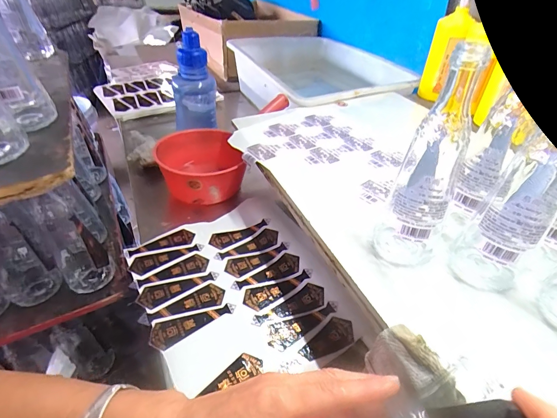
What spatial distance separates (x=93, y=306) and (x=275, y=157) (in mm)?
362

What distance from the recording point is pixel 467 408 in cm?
18.9

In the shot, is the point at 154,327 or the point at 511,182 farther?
the point at 154,327

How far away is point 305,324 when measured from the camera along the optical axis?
0.427 metres

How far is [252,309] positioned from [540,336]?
307 millimetres

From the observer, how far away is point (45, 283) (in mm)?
500

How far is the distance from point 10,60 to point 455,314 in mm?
562

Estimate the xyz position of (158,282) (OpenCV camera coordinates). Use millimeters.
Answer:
(-169, 103, 457)

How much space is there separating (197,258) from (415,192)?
32.7 cm

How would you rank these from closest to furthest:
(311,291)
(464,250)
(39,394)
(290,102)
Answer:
(39,394)
(464,250)
(311,291)
(290,102)

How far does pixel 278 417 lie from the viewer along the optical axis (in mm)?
200

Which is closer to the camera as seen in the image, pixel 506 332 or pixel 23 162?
pixel 506 332

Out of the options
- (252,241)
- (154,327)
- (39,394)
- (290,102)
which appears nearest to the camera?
(39,394)

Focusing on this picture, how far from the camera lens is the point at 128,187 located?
1.655m

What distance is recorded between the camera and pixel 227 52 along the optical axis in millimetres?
1119

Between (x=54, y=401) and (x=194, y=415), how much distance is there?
0.115m

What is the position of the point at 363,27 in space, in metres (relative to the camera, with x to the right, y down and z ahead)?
(0.263, -0.563, 1.012)

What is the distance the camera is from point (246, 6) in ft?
6.204

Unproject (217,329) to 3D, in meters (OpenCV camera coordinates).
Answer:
(-0.077, 0.151, 0.408)

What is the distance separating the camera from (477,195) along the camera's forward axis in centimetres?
34.7

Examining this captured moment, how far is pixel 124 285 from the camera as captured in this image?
0.515m

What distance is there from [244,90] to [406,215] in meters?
0.982

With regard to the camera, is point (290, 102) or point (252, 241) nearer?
point (252, 241)
